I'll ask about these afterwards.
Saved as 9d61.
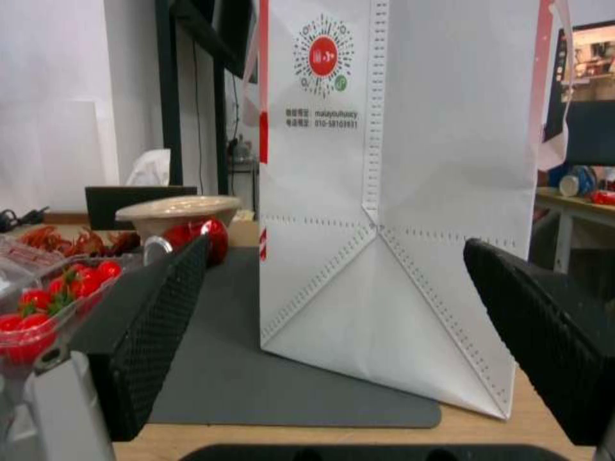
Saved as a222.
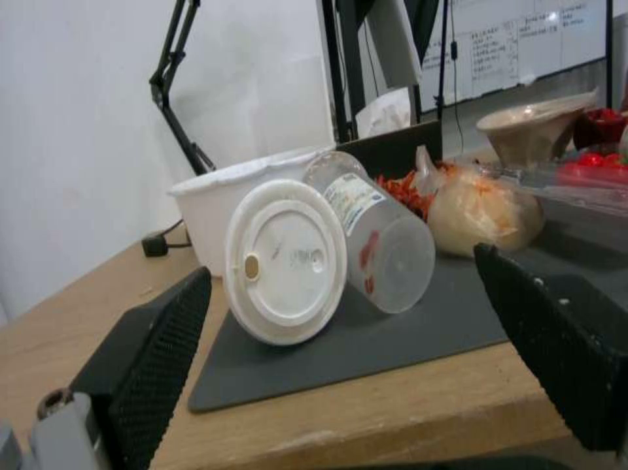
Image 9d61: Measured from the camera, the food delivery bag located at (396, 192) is 0.224 m away.
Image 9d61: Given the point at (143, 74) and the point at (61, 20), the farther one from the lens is the point at (143, 74).
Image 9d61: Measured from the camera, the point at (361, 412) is 0.222 m away.
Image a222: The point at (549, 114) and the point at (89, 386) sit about 0.534 m from each other.
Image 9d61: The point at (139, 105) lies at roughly 0.899 m from the camera.
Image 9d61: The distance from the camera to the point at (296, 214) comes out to 0.255 m.
